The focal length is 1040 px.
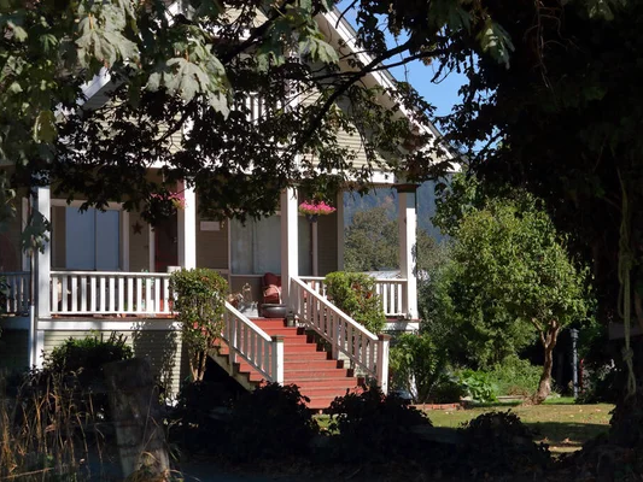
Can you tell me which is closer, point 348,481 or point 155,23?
point 155,23

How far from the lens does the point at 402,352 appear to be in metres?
20.1

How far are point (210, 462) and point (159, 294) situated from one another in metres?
7.87

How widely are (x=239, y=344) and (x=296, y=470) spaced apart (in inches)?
309

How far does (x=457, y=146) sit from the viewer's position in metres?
11.5

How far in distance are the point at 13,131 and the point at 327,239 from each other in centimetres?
1550

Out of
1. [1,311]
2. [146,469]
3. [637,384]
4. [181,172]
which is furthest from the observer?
[1,311]

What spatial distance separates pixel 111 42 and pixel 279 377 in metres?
11.4

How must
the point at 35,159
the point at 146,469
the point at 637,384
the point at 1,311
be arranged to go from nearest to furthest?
the point at 146,469 < the point at 637,384 < the point at 35,159 < the point at 1,311

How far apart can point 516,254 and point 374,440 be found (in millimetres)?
10889

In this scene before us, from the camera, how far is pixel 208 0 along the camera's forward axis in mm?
7409

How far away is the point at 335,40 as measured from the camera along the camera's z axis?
798 inches

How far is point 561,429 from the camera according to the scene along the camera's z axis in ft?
46.8

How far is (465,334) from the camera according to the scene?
26.0m

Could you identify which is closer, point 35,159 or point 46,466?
point 46,466

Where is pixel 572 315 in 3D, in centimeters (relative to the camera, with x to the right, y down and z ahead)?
(481, 142, 1990)

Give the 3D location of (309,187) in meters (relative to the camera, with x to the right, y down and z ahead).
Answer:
(-0.17, -0.75, 14.54)

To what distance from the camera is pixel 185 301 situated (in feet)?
59.1

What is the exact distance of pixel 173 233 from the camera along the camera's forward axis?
21.3 metres

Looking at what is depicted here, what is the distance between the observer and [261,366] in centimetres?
1756

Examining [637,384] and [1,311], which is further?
[1,311]

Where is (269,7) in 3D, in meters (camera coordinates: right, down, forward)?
(-0.44, -2.00, 8.91)

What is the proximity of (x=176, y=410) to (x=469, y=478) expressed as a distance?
393 cm
